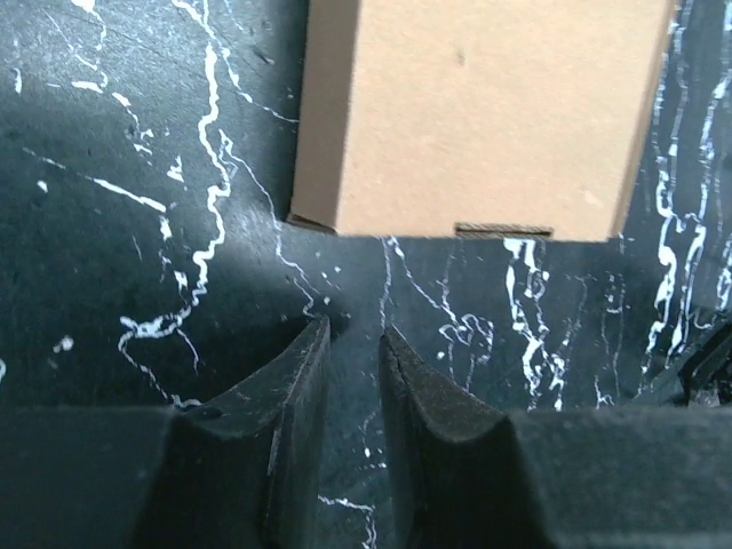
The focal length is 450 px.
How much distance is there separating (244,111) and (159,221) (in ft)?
0.122

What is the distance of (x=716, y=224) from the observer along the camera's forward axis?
32.4 centimetres

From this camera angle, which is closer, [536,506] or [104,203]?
[536,506]

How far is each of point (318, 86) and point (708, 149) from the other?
0.948 feet

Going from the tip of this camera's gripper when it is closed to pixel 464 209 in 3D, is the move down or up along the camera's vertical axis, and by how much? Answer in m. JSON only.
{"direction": "up", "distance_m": 0.039}

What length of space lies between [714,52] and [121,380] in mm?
339

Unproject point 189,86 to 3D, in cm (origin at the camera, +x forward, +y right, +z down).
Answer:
(11.2, -4.3, -4.8)

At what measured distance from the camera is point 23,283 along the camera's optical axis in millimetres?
104

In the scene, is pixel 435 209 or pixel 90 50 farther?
pixel 435 209

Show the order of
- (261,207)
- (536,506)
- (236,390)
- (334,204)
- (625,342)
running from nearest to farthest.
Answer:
(536,506), (236,390), (334,204), (261,207), (625,342)

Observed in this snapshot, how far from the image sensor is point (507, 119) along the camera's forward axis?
13.2 cm

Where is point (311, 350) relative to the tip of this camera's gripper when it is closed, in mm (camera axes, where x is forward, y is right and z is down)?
(-34, -10, 0)

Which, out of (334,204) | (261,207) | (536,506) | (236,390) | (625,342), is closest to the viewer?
(536,506)

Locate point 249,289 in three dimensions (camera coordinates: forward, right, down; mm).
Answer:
(136, -33, 4)

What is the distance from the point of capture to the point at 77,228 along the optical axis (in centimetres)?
10.7

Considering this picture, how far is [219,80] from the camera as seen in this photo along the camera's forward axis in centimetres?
11.6

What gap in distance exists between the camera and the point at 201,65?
0.113 meters

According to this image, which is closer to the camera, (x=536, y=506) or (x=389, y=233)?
(x=536, y=506)

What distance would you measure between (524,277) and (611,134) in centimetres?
7.3

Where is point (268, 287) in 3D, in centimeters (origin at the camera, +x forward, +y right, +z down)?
(13.9, -2.8, 0.3)

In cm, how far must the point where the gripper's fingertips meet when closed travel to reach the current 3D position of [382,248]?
3.3

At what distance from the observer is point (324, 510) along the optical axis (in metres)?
0.180

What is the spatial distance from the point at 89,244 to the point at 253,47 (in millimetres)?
66

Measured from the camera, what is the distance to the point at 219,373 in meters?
0.138

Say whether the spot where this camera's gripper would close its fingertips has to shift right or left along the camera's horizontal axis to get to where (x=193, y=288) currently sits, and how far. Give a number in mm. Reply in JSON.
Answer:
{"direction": "left", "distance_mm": 45}

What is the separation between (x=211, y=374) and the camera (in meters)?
0.137

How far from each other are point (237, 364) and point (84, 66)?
88mm
